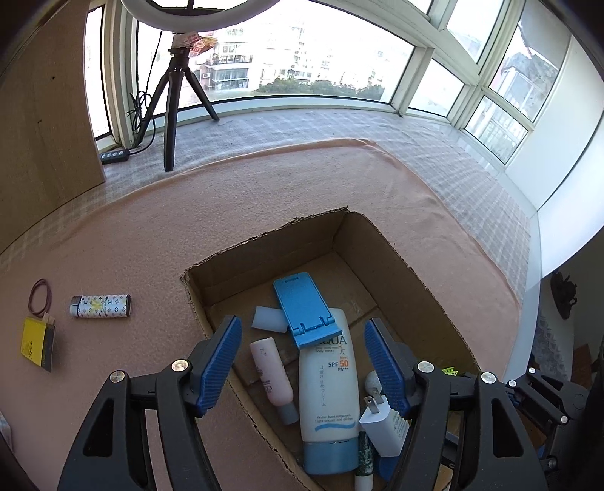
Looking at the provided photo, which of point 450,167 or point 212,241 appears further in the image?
point 450,167

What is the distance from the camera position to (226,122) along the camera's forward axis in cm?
40.2

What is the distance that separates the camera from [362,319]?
0.222 m

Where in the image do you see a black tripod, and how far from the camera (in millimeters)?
[174, 98], 239 millimeters

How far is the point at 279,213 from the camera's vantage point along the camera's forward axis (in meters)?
0.283

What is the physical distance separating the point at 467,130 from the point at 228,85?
4.828ft

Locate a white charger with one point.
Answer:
(383,426)

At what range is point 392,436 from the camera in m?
0.120

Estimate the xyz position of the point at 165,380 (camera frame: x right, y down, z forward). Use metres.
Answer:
(-0.048, 0.042, 0.061)

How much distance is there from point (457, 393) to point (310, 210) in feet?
0.875

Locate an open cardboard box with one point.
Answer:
(286, 253)

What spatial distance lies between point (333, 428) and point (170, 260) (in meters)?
0.216

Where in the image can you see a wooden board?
(45, 113)

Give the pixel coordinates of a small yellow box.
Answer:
[37, 342]

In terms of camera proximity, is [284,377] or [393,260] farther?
[393,260]

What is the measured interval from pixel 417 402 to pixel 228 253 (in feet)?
0.491

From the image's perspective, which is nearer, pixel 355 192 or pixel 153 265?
pixel 153 265

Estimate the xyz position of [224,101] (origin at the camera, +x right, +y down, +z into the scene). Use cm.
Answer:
(-18.0, -35.6, 41.9)

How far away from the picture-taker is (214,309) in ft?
0.638

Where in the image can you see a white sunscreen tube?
(328, 389)

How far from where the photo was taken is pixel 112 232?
0.696 ft

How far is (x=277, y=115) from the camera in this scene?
18.14 inches

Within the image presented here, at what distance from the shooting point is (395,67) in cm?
57.3
